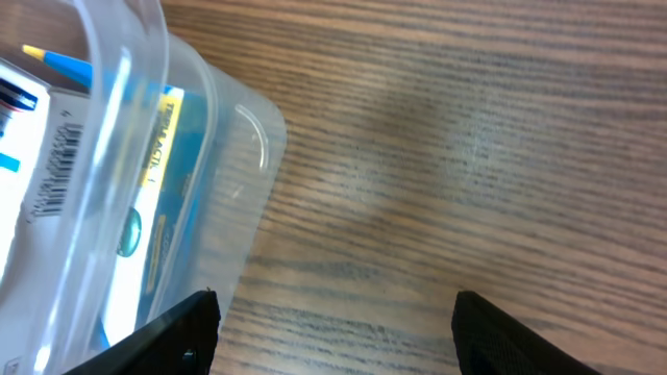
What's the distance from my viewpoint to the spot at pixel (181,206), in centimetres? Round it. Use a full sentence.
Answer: From where the picture was taken, the spot at pixel (181,206) is about 15 centimetres away.
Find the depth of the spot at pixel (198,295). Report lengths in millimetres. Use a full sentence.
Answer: The spot at pixel (198,295) lies at roughly 87 millimetres from the camera.
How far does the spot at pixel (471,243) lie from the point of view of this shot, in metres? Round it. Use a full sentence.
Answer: The depth of the spot at pixel (471,243) is 0.13 metres.
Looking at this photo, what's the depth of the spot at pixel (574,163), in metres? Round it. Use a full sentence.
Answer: From where the picture was taken, the spot at pixel (574,163) is about 0.12 metres away.
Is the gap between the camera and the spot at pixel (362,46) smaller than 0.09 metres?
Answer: Nope
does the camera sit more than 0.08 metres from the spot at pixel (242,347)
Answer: Yep
